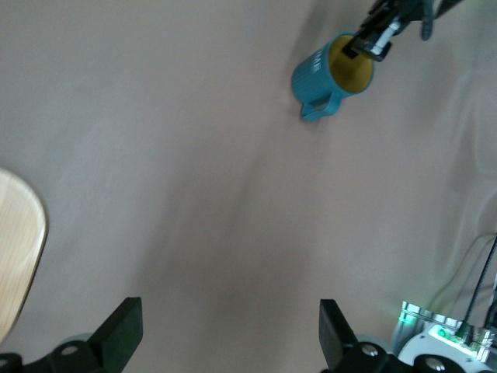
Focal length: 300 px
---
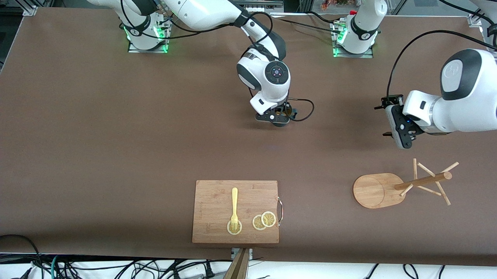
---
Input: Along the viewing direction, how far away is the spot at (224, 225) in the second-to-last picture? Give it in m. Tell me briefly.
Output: About 0.427 meters from the camera.
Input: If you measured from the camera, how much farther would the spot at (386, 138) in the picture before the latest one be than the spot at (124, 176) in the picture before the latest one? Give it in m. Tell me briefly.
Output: 0.162 meters, approximately.
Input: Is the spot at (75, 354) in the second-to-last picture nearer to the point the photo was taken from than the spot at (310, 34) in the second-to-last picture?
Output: Yes.
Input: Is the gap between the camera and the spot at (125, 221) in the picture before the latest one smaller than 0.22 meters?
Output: No.
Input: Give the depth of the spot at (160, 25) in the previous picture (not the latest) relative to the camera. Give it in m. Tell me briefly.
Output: 0.395 meters from the camera.
